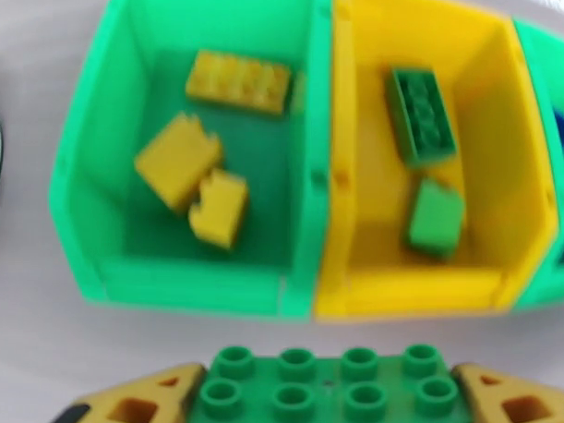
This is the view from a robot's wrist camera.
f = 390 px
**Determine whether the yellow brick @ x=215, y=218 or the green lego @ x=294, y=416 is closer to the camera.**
the green lego

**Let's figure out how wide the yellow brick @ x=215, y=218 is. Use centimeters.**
~2 centimeters

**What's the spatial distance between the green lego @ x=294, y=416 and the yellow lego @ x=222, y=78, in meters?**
~0.21 meters

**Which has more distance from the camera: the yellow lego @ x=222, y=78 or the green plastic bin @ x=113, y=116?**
the yellow lego

